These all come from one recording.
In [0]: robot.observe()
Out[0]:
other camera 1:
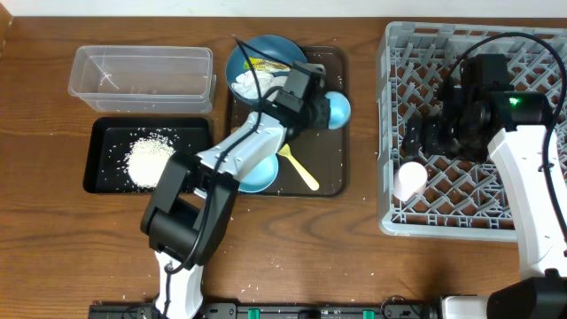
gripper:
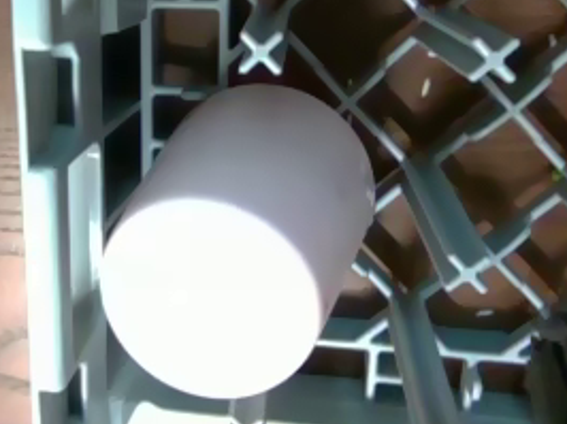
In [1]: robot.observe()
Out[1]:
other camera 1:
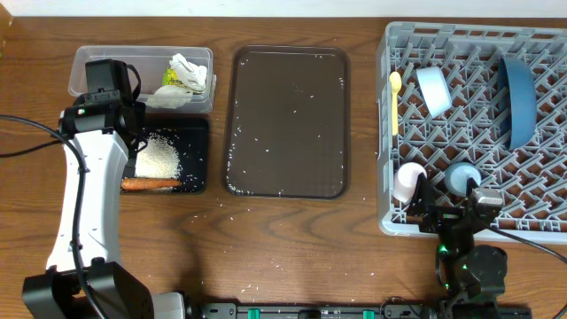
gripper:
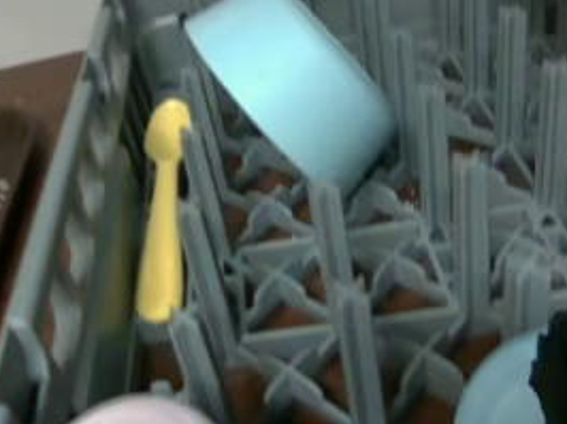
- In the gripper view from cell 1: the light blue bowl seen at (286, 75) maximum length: 10.7 centimetres
